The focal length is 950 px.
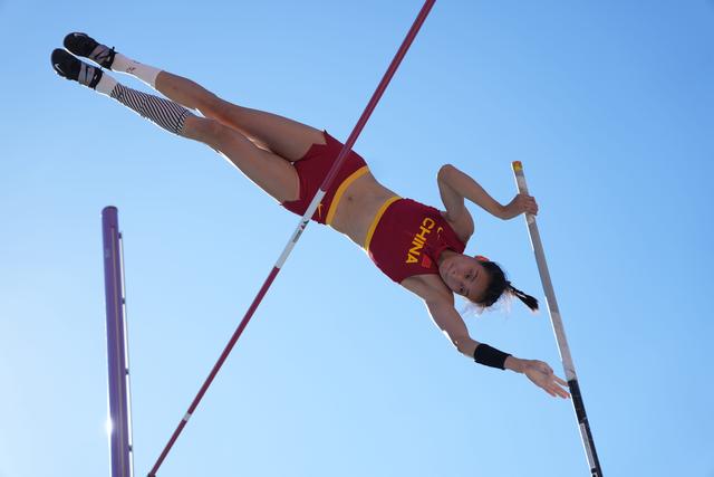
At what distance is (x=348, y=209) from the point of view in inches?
203

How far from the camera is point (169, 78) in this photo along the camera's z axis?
16.5 feet

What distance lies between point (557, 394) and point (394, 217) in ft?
4.56

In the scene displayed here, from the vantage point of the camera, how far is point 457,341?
488cm

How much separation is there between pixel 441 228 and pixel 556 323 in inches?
31.1

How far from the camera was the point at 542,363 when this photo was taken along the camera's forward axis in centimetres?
423

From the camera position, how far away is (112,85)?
5035 millimetres

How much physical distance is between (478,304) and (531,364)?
34.6 inches

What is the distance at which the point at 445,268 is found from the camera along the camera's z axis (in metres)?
5.00

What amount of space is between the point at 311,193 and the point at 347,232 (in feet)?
1.08

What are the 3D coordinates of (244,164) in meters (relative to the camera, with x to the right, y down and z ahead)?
(-0.58, -0.38, 4.89)

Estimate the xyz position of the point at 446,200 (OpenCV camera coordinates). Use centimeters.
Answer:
(48, -20, 514)

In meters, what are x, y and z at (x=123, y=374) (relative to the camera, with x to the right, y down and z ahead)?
(-1.23, 0.72, 5.02)

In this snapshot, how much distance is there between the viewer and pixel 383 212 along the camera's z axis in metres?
5.09

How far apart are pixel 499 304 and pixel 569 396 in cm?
102

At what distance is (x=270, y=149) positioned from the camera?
511 cm

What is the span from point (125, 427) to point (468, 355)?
179 cm

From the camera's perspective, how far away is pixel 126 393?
4969 millimetres
